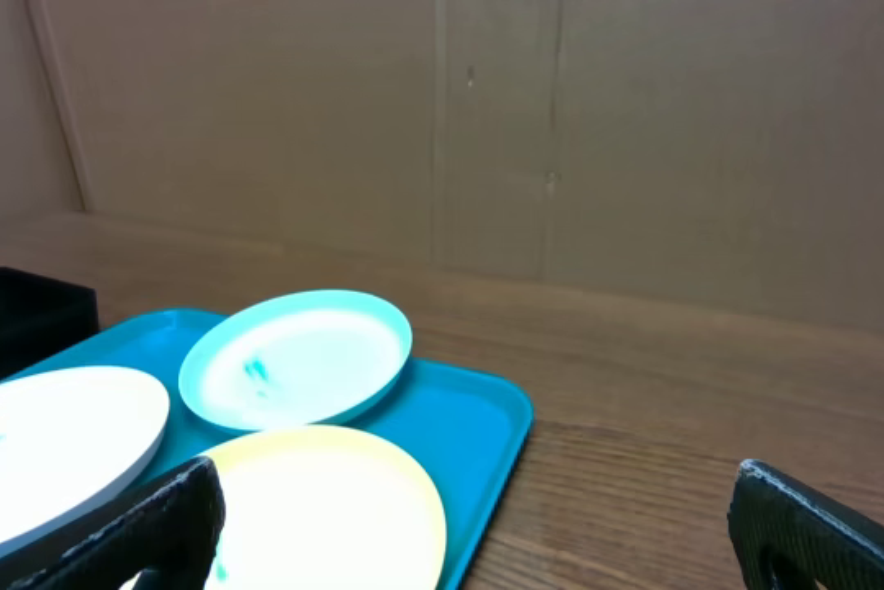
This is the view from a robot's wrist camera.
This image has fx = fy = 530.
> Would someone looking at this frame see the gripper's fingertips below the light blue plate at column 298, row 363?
Yes.
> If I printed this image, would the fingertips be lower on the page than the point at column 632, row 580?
No.
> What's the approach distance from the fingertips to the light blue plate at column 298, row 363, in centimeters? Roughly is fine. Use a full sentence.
For the fingertips to be even with the light blue plate at column 298, row 363, the arm must advance 32 cm.
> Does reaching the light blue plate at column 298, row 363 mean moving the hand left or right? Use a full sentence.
Relative to my fingers, the light blue plate at column 298, row 363 is on my left.
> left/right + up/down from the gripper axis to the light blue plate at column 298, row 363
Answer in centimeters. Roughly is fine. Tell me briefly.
You'd move 15 cm to the left and 18 cm down.
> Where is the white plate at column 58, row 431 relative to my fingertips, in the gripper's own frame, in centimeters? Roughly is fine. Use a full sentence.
Move the gripper 31 cm to the left, 18 cm down and 24 cm forward.
